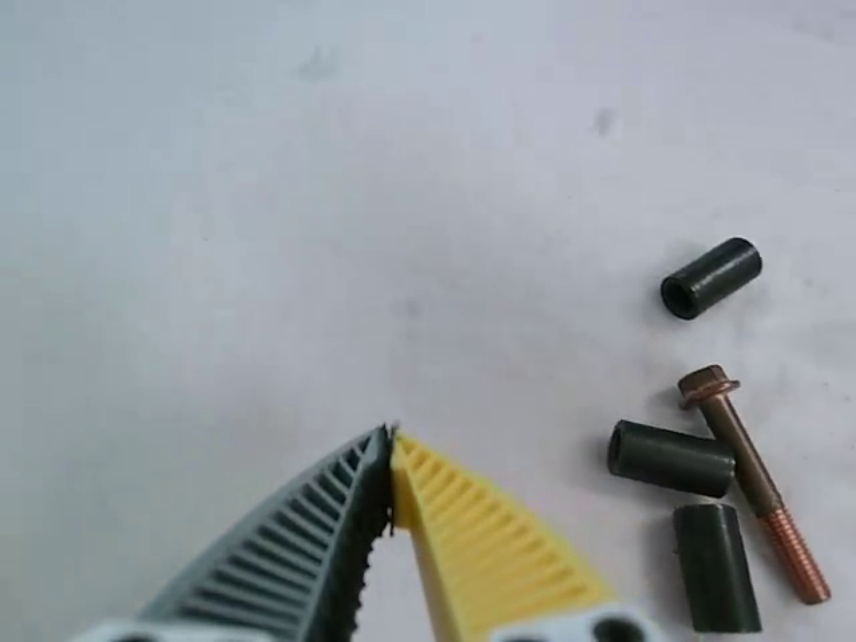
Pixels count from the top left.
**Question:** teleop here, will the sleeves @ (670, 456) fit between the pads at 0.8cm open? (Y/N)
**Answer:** N

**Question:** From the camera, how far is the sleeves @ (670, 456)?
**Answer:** 18.9cm

